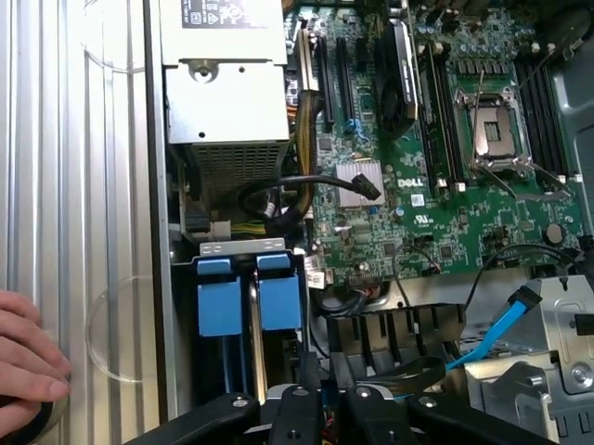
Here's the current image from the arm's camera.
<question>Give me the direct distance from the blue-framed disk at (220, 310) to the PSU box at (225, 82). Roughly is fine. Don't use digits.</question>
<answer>Five inches.</answer>
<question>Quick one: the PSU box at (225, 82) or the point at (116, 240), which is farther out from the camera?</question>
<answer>The point at (116, 240).</answer>
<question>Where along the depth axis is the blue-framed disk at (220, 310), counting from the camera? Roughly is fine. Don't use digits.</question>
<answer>Seven inches.</answer>
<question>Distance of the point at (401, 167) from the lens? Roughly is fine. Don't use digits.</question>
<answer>Fourteen inches.</answer>
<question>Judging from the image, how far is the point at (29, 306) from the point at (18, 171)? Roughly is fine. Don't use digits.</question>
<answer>Five inches.</answer>
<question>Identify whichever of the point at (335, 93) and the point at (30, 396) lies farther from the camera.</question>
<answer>The point at (335, 93).</answer>
